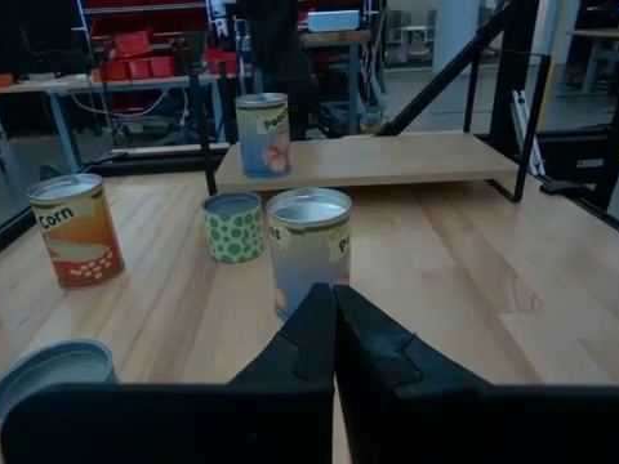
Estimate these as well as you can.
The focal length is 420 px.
Of the spot at <16, 139> and the corn can seen at <75, 231>, which one is farther from the camera?
Answer:
The spot at <16, 139>
Please compute the straight-line distance between the spot at <268, 245> and the corn can seen at <75, 231>.
Answer:
About 20.0 cm
Need depth of the spot at <268, 245> from the camera.
Answer:
About 48.5 cm
Please report the distance between the lens and the spot at <142, 407>.
Answer:
About 3.4 cm
Do you think the spot at <218, 373> or the spot at <223, 250> is closer to the camera?
Answer:
The spot at <218, 373>
Guess how far the spot at <22, 138> is from the lens.
Answer:
About 503.2 cm
